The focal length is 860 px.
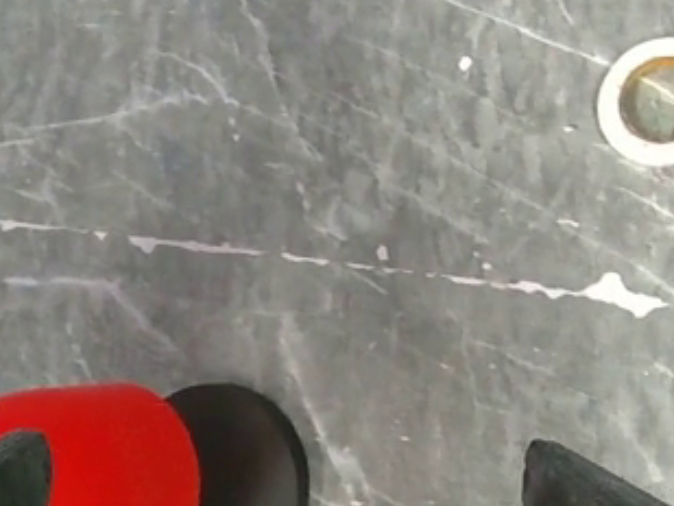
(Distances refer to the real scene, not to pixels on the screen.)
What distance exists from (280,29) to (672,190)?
245 millimetres

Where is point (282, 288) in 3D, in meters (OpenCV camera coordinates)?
(-0.033, 0.022, 0.514)

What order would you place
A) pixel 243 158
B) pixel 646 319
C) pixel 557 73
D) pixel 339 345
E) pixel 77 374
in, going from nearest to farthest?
pixel 646 319 < pixel 557 73 < pixel 339 345 < pixel 243 158 < pixel 77 374

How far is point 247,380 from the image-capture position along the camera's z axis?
0.517 metres

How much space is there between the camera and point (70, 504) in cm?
27.4

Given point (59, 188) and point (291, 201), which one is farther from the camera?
point (59, 188)

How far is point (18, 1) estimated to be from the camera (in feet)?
2.018

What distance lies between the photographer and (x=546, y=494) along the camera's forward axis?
138 mm

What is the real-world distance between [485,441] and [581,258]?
109mm

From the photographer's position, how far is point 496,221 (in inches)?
18.46

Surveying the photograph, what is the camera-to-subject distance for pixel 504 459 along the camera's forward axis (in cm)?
45.3

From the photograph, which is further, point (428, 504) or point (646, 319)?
point (428, 504)

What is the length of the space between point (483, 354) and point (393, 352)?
51mm

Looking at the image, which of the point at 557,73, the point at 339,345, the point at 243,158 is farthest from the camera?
the point at 243,158

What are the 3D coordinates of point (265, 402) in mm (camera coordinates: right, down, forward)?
(-43, 90, 505)

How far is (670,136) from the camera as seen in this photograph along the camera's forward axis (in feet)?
1.440

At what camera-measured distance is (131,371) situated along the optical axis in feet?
1.807

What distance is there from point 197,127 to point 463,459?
0.262 meters

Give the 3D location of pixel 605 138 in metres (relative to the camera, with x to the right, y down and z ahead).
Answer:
(0.136, -0.057, 0.450)

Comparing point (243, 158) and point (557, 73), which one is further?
point (243, 158)

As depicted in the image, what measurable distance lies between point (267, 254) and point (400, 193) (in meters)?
0.090

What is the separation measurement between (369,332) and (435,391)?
5.1cm

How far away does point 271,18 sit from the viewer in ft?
1.753
